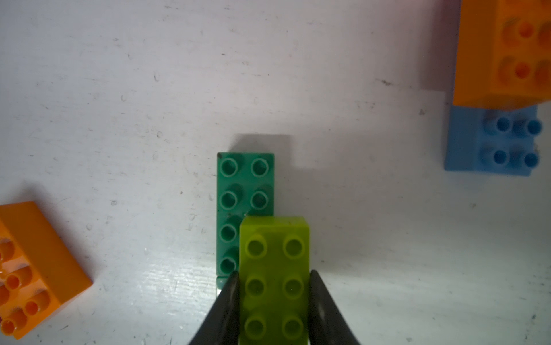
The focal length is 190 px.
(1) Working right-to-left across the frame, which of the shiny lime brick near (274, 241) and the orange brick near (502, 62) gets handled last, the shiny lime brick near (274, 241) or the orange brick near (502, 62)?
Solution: the shiny lime brick
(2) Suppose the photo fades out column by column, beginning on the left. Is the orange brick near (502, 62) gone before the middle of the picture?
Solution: no
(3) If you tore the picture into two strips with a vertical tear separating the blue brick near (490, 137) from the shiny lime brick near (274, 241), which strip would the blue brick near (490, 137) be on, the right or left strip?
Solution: right
